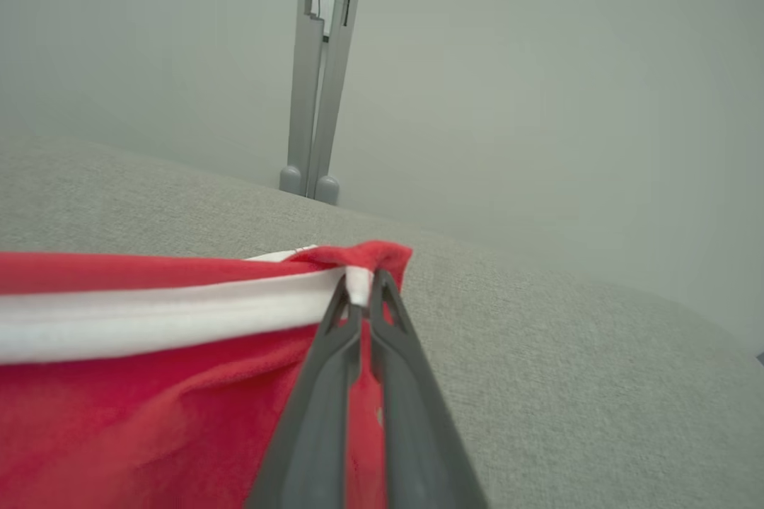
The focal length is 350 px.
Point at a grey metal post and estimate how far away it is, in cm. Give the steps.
Location: (308, 99)
Opposite edges: (291, 96), (340, 101)
Span in pixels = sqrt((340 - 291)**2 + (101 - 96)**2) = 49 px
Real span ~ 7.6 cm
Depth = focal length * real span / span in pixels = 350 * 7.6 / 49 = 54.3 cm
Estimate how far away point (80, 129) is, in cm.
64.0
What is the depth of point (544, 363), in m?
0.23
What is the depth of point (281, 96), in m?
0.54
